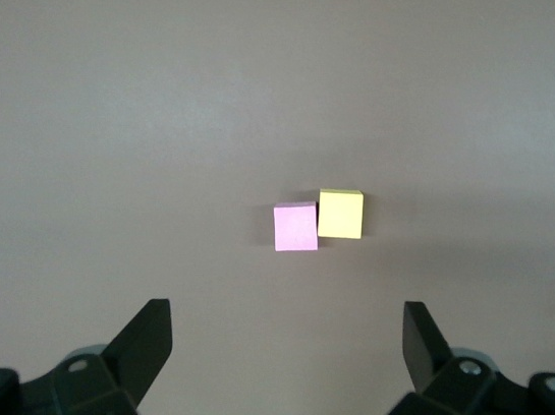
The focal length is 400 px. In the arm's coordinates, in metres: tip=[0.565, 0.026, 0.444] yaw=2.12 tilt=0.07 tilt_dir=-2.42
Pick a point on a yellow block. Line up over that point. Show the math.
Yellow block: pixel (341, 205)
Spot straight below the gripper: (308, 214)
Offset right in the image ≈ 0.046 m
Offset up in the image ≈ 0.012 m
Image right, in the arm's axes = (cos(yaw), sin(yaw)) = (cos(2.12), sin(2.12)) = (-0.522, 0.853)
Image up, in the arm's axes = (-sin(yaw), cos(yaw)) = (-0.853, -0.522)
Move = offset right × image right + offset up × image up = 0.046 × (-0.522, 0.853) + 0.012 × (-0.853, -0.522) = (-0.034, 0.033) m
Target = tip + move = (0.565, 0.026) + (-0.034, 0.033) = (0.531, 0.059) m
Length of the move = √((-0.034)² + 0.033²) = 0.047 m
Already lined up (within 0.02 m)? 0.047 ≥ 0.02, so no
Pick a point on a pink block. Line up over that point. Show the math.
Pink block: pixel (295, 219)
Spot straight below the gripper: (308, 214)
Offset right in the image ≈ -0.018 m
Offset up in the image ≈ -0.005 m
Image right, in the arm's axes = (cos(yaw), sin(yaw)) = (cos(2.12), sin(2.12)) = (-0.522, 0.853)
Image up, in the arm's axes = (-sin(yaw), cos(yaw)) = (-0.853, -0.522)
Move = offset right × image right + offset up × image up = -0.018 × (-0.522, 0.853) + (-0.005) × (-0.853, -0.522) = (0.014, -0.013) m
Target = tip + move = (0.565, 0.026) + (0.014, -0.013) = (0.579, 0.013) m
Length of the move = √(0.014² + (-0.013)²) = 0.019 m
Already lined up (within 0.02 m)? 0.019 < 0.02, so yes
